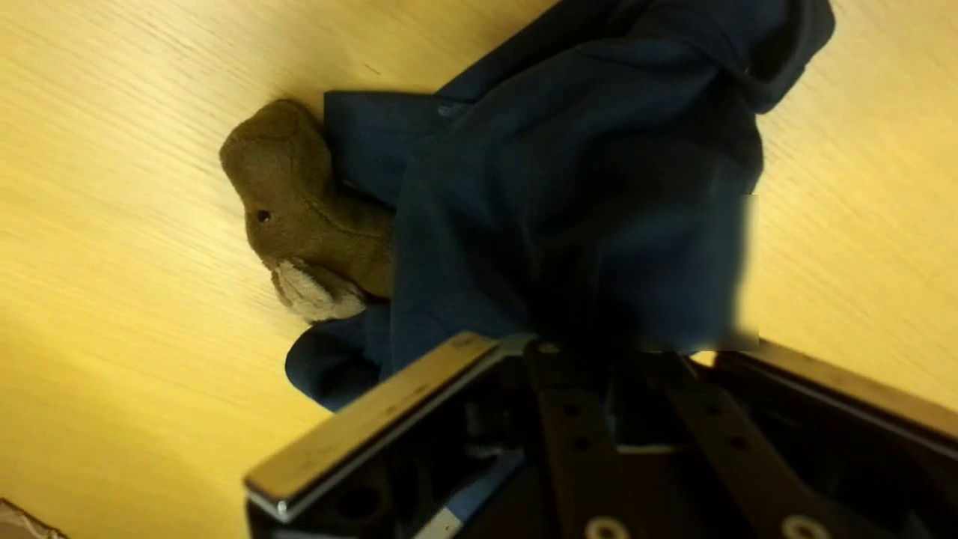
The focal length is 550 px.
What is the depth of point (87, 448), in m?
0.39
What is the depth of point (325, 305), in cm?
26.6
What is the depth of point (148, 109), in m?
0.26
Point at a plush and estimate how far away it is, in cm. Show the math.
Location: (317, 227)
Edge pixels: (257, 112), (364, 309)
Apparent span = √((364 - 257)² + (309 - 112)²) = 224 px
True span ≈ 10.2 cm
Distance = focal length × true span / apparent span = 550 × 10.2 / 224 = 25.0 cm
